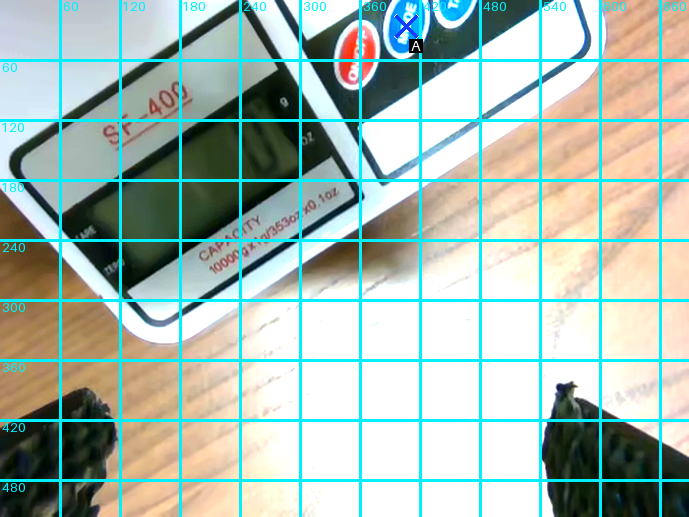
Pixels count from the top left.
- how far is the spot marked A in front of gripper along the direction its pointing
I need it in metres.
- Approximately 0.057 m.
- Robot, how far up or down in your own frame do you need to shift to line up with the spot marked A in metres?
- It's 0.073 m up.
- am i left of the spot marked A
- yes
